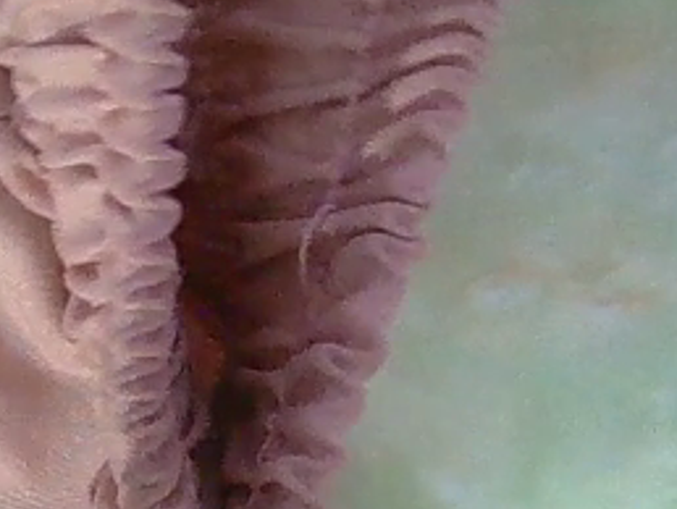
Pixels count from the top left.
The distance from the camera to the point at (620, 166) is 18 centimetres.
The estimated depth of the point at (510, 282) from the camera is 17 centimetres.
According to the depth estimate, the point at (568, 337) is 18 centimetres from the camera.
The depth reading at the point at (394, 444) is 17 centimetres.
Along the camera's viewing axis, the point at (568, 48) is 17 centimetres out.
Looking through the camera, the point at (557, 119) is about 17 centimetres away.
